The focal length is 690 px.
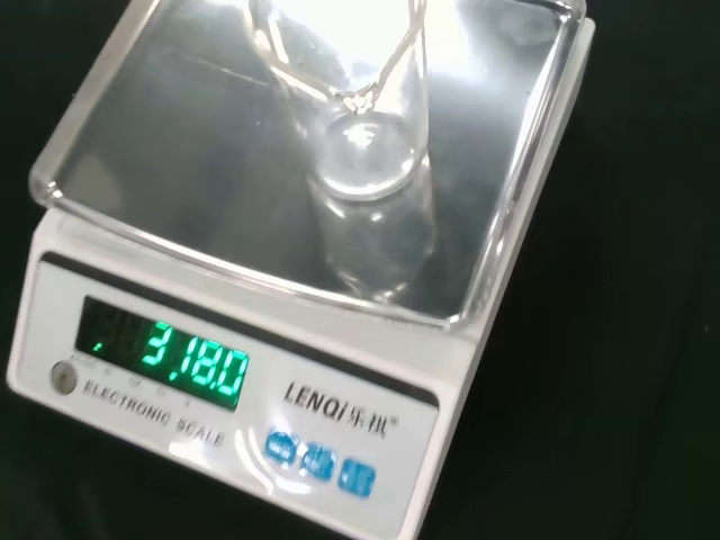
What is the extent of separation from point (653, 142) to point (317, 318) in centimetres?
19.3

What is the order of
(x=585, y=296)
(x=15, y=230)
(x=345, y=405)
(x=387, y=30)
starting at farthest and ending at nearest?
(x=15, y=230), (x=585, y=296), (x=387, y=30), (x=345, y=405)

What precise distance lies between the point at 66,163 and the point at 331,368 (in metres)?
0.132

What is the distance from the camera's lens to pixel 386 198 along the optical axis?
10.33 inches

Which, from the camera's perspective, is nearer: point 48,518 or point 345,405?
point 345,405

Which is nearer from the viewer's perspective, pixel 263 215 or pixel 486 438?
pixel 263 215

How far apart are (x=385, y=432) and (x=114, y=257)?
5.16 inches

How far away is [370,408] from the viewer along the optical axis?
25.9 centimetres

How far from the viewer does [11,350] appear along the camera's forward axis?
327mm

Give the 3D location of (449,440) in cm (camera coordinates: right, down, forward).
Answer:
(3.4, 6.6, 27.0)

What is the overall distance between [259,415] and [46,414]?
0.110 metres

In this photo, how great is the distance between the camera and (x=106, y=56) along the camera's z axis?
290mm

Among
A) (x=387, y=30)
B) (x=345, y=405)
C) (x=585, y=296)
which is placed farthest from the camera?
(x=585, y=296)

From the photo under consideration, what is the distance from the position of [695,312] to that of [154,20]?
0.878 ft

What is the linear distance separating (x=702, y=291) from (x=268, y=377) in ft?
0.639

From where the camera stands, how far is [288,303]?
0.266 metres

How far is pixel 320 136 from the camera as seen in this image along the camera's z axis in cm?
27.4

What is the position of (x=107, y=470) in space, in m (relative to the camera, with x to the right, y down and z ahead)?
(-0.112, 0.087, 0.302)

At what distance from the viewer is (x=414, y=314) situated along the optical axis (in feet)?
0.790

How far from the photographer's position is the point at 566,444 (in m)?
0.290

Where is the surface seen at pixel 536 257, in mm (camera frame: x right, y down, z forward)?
(81, -7, 322)

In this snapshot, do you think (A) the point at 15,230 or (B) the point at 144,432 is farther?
(A) the point at 15,230

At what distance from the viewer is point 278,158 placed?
0.897 feet
